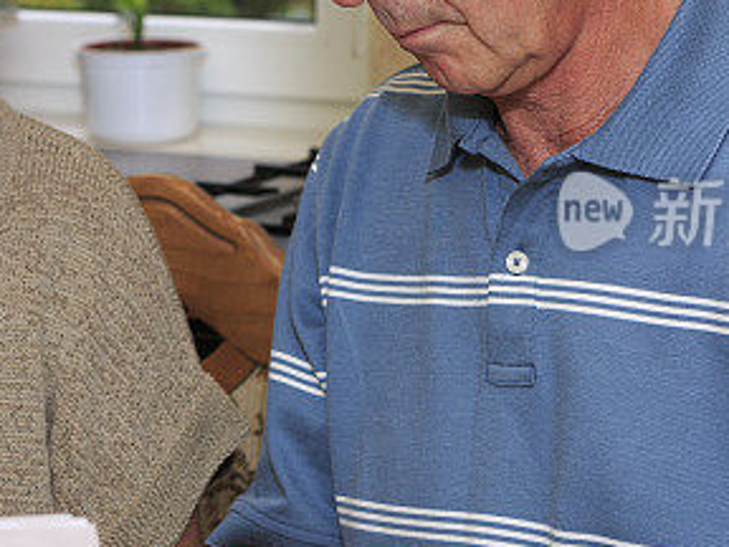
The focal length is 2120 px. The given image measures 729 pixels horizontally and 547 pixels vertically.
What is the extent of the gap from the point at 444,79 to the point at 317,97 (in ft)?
4.66

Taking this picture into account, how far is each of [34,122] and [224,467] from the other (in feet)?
1.00

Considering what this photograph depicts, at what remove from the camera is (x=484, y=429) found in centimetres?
130

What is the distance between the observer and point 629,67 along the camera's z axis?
1.27 meters

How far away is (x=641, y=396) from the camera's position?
124cm

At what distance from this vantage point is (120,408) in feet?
4.99

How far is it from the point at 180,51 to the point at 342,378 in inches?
48.3

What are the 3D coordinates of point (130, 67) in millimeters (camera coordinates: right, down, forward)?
(-278, -246, 2512)

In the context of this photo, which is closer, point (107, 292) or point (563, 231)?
point (563, 231)

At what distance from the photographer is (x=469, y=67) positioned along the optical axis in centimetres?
124

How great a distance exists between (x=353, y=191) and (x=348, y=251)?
4 centimetres

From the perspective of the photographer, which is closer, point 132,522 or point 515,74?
point 515,74

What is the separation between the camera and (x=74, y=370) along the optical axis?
1.51 metres

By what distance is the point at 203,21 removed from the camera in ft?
8.98

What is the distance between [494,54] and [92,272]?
43 cm

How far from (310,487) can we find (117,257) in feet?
0.83

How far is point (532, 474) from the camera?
4.23 feet

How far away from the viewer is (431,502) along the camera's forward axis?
1331mm

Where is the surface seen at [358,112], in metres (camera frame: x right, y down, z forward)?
(0.00, -0.11, 1.45)

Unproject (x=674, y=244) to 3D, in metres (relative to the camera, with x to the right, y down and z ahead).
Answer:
(0.17, -0.02, 1.23)
